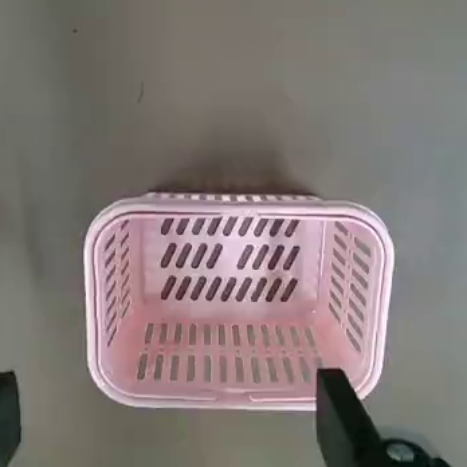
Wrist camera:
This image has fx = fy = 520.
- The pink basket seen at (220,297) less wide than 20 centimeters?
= no
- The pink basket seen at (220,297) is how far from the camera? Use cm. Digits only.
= 63.0
